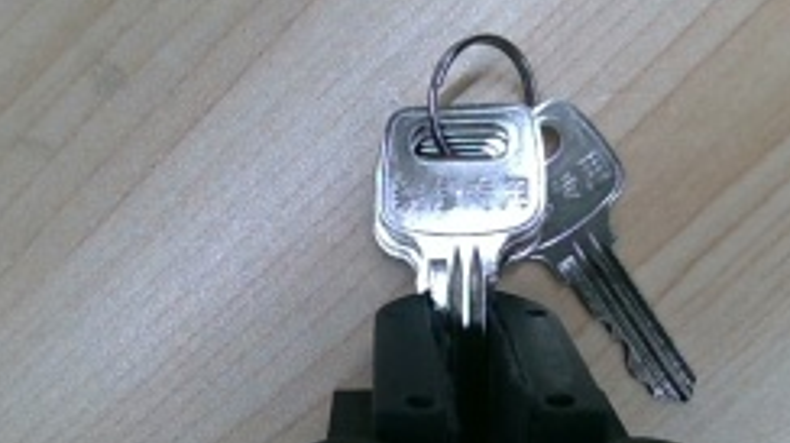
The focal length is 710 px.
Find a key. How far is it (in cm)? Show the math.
Position in the image: (461, 198)
Edges: (377, 216), (542, 216)
Size in the image = 542 - 377 = 165 px
Physical size ≈ 2.2 cm
Depth = focal length * physical size / size in the image = 710 * 2.2 / 165 = 9.5 cm
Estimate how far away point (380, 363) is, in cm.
8.2
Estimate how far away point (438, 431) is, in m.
0.075
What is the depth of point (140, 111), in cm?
11.2
